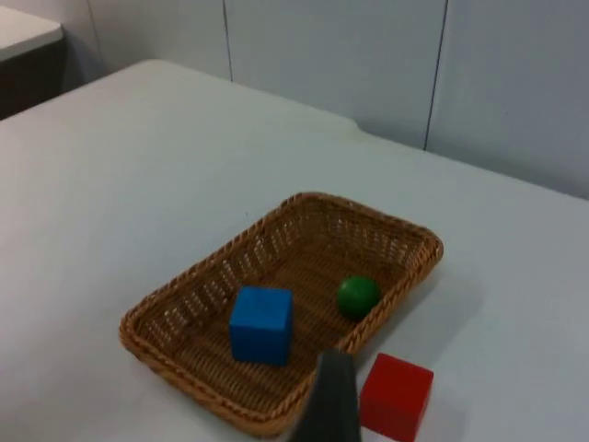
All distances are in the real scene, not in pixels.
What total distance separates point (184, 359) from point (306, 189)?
12.89 inches

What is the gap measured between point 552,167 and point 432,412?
0.45 m

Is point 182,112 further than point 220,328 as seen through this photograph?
Yes

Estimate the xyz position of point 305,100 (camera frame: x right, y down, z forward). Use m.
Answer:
(0.020, -0.239, 0.984)

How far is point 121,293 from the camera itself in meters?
0.62

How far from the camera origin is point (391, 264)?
62.1cm

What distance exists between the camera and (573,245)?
0.68m

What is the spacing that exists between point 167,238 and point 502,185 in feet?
1.50

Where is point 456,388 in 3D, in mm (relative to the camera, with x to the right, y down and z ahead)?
(149, 139, 519)

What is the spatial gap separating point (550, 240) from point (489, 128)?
20.7cm

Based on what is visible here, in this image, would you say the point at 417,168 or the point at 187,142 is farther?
the point at 187,142

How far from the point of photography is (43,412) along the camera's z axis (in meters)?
0.51

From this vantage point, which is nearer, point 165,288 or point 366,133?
point 165,288

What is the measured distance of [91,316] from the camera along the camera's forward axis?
59.8cm

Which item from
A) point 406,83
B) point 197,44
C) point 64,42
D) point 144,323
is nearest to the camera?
point 144,323

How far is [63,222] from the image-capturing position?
0.73m

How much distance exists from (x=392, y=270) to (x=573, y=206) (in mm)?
288

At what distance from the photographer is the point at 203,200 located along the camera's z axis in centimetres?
76.3

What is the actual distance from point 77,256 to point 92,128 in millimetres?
332

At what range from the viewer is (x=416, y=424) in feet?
1.48

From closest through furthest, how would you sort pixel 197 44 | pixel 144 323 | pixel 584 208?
pixel 144 323
pixel 584 208
pixel 197 44

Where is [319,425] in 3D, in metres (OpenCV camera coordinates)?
(0.004, 0.029, 0.086)

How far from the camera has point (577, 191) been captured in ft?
2.57
